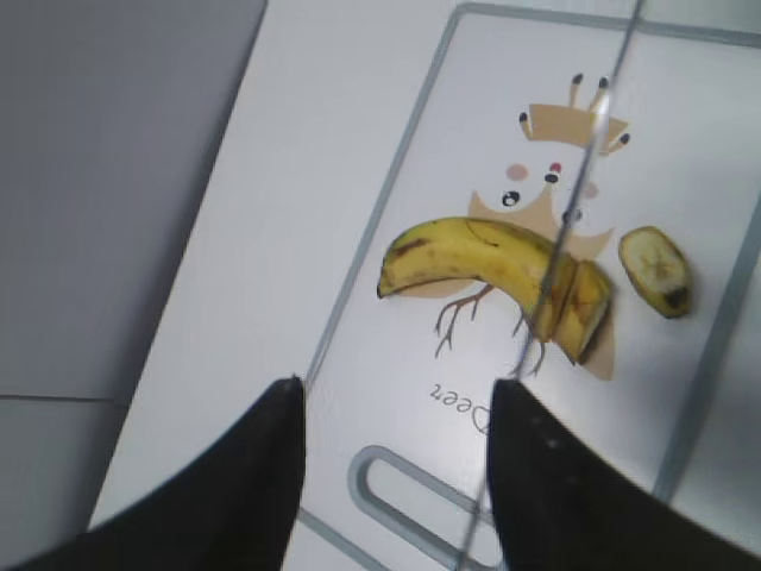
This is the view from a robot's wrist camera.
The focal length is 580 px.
**Give me the longest visible dimension of the banana at pixel <656, 267>. Report lengths in cm. Digits only.**
5.3

**What would you say the width of the banana at pixel <656, 267> is? Report lengths in cm. Digits only.**
2.9

**Would you say the blade at pixel <601, 119> or the banana at pixel <656, 267> is farther from the camera?**
blade

